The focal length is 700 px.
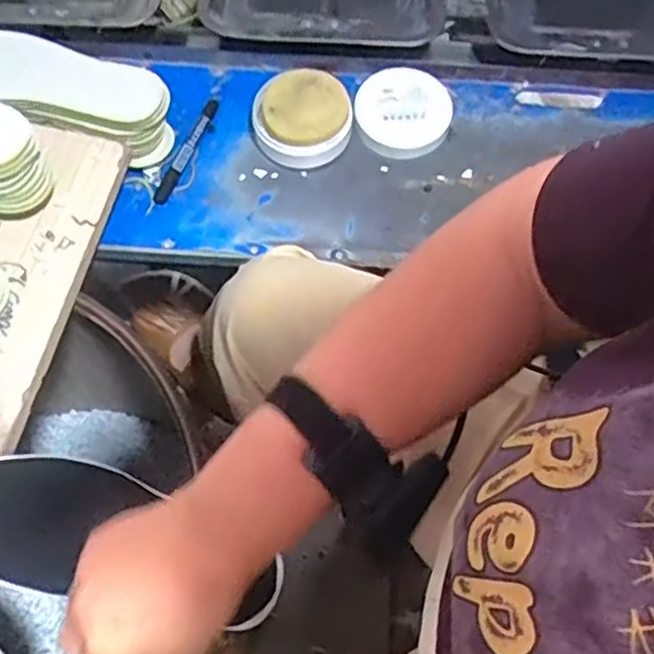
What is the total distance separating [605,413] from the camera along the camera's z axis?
0.832 feet

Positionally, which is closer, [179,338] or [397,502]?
[397,502]

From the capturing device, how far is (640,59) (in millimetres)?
766

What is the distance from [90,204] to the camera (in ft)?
2.204

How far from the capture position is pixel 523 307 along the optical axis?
0.354 metres

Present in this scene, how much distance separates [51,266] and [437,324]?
0.401 m

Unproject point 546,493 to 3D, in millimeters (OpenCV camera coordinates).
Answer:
(83, 63, 263)

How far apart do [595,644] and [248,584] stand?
188mm

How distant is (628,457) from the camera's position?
0.784ft

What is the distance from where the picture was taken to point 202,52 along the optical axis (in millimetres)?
863

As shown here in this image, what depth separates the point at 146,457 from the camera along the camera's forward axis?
1008 millimetres

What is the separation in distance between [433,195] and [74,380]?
1.761 feet

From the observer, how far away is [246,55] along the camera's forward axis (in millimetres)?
806

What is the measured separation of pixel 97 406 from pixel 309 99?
1.841 ft

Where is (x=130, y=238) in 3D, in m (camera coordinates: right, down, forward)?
(-0.200, -0.090, 0.711)

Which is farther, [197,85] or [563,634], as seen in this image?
[197,85]

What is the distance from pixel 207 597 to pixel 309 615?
0.791 m

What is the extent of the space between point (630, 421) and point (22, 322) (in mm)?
527

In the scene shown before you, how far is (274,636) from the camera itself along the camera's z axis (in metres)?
1.084

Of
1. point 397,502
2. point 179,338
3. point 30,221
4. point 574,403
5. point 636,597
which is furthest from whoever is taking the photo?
point 179,338

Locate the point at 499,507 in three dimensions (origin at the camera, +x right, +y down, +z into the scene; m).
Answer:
(0.069, 0.073, 0.281)

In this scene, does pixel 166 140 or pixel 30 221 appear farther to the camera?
pixel 166 140

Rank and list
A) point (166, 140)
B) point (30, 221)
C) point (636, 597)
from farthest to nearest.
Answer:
point (166, 140)
point (30, 221)
point (636, 597)
